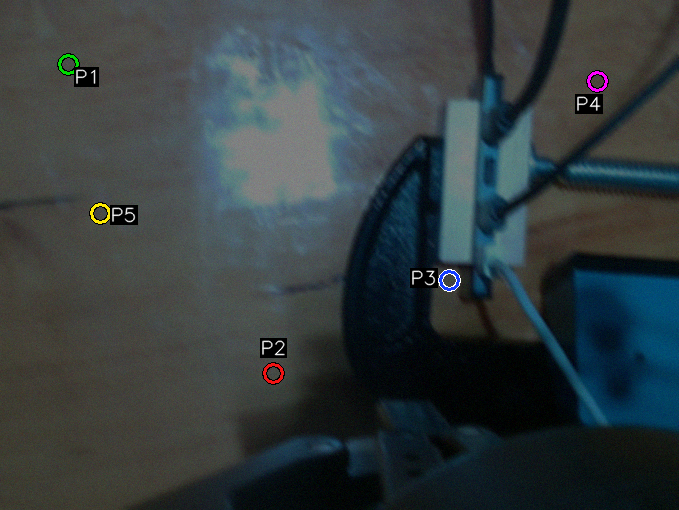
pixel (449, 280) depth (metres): 0.39
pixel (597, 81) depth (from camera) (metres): 0.39
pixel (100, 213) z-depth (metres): 0.38
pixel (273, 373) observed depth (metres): 0.39
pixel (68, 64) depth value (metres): 0.38
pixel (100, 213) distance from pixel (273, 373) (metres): 0.12
